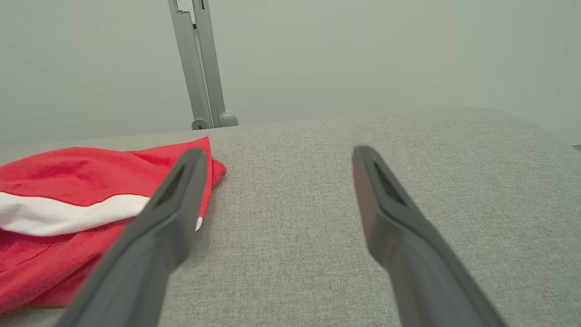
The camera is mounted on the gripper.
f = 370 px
distance camera the point at x=330, y=81
Give it in millimeters. Around 720 mm.
Of the two, the point at x=304, y=25 and the point at x=285, y=257, which one is farther back? The point at x=304, y=25.
how far is the point at x=22, y=274 from the point at x=483, y=152 in real life
Give it in millimeters. Around 397 mm.
Camera distance of the point at x=22, y=274 (millimeters)? Around 219 mm.
how far is it the point at x=330, y=81 to the point at x=313, y=82
Give it in millimeters. Around 34 mm.
For the point at x=313, y=82 and the point at x=483, y=152, which is farther from the camera? The point at x=313, y=82.
What's the distance from my viewpoint to the point at x=39, y=123 (millimeters)? Around 697 mm.
Straight-line distance, the point at x=304, y=25 to the point at x=39, y=123 (millimeters)? Around 568 mm.
